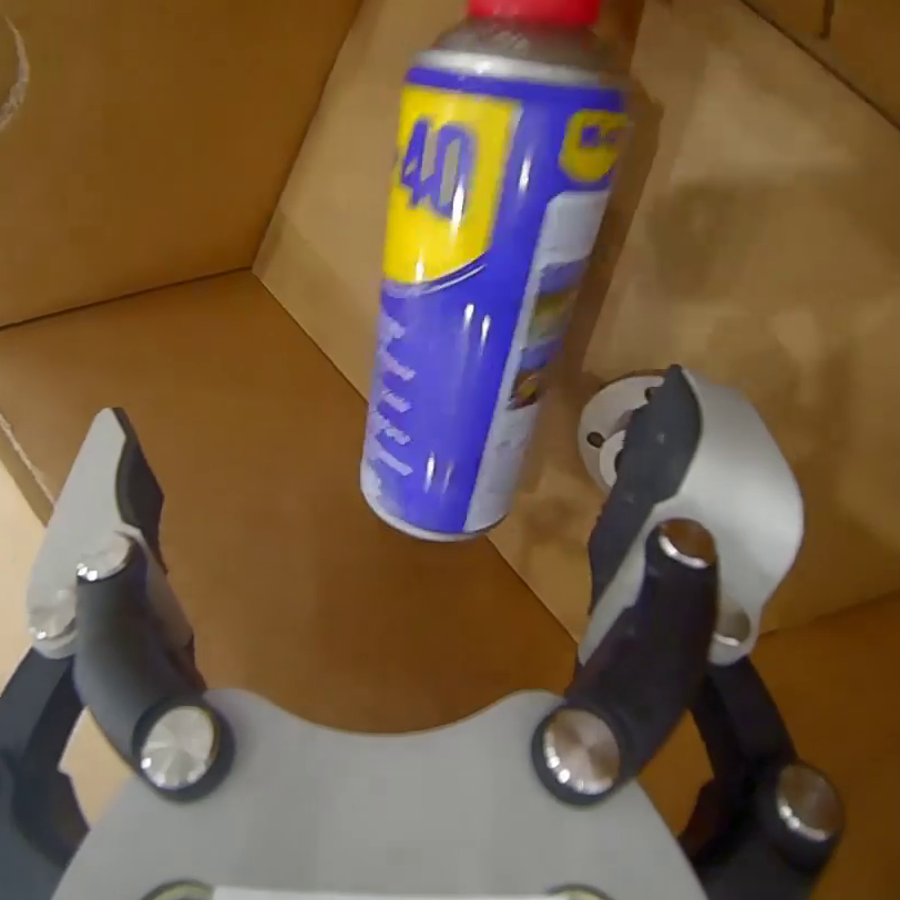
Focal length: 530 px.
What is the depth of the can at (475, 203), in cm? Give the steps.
Actual size ≈ 5.8 cm
Opposite edges: (392, 177), (594, 242)
Size in the image = √((594 - 392)² + (242 - 177)²) = 212 px
Depth = focal length × actual size / size in the image = 530 × 5.8 / 212 = 14.5 cm
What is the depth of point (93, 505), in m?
0.092
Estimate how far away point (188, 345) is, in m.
0.249
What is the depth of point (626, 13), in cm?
15.6
